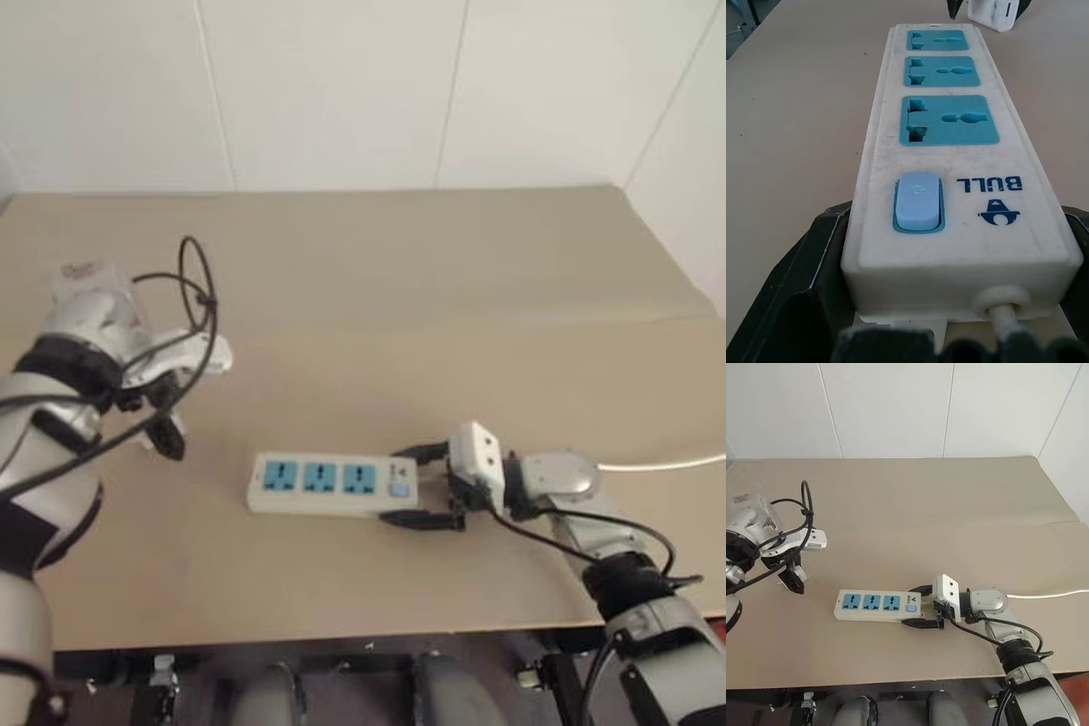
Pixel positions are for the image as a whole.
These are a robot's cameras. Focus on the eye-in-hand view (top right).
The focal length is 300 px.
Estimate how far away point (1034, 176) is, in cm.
8.3
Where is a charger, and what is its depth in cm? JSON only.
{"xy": [994, 14], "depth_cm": 27.3}
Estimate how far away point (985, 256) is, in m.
0.065
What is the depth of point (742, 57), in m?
0.232
